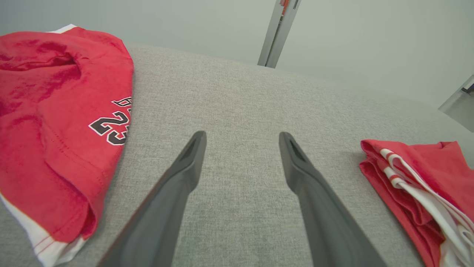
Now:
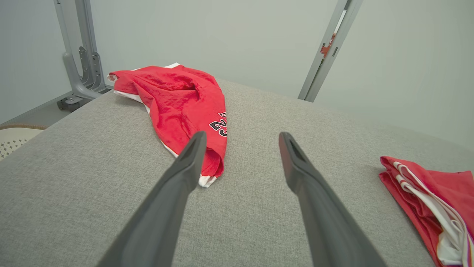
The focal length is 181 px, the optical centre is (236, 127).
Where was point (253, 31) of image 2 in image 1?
out of view
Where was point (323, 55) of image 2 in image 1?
[283, 8]
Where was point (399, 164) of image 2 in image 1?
[389, 153]
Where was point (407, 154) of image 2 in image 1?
[385, 125]
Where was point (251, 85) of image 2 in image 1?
[201, 51]
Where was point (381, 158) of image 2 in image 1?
[362, 142]
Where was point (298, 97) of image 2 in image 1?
[259, 60]
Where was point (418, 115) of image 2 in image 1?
[382, 73]
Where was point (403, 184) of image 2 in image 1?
[395, 180]
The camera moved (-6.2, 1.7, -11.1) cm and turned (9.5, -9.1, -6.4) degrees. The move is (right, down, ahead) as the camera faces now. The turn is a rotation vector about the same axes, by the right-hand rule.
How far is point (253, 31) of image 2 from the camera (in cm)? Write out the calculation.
Match in image 1: out of view, so can't triangulate
Depth ≈ 70.9 cm
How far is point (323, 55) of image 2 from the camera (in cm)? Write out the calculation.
Match in image 1: (283, 8)
Lens distortion: small
With the camera's turn undone = (283, 8) rotated by (-9.5, 9.1, 6.4) degrees = (321, 49)
Disparity in y = 49 - 55 = -6 px, too small to triangulate
Depth ≈ 72.5 cm
